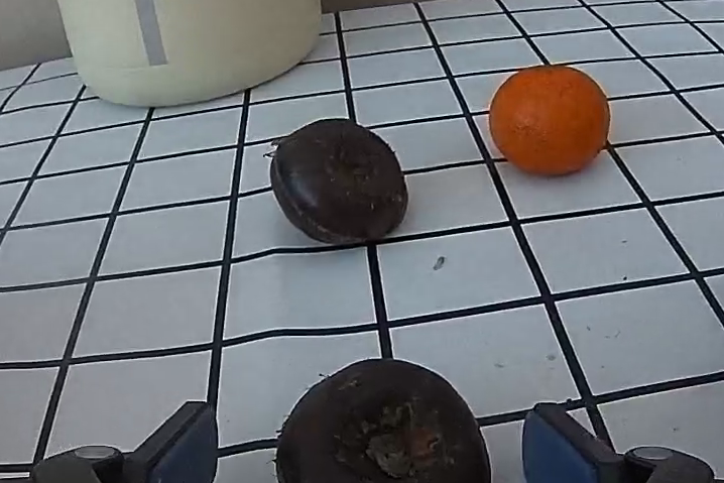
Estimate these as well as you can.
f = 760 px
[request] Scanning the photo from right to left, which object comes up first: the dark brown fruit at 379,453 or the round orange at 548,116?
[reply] The round orange
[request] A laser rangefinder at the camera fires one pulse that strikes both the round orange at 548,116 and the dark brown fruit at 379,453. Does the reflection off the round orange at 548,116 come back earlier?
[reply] No
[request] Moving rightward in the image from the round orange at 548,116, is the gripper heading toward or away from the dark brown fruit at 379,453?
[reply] Away from
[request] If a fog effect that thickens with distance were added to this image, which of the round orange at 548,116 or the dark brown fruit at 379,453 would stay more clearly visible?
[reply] The dark brown fruit
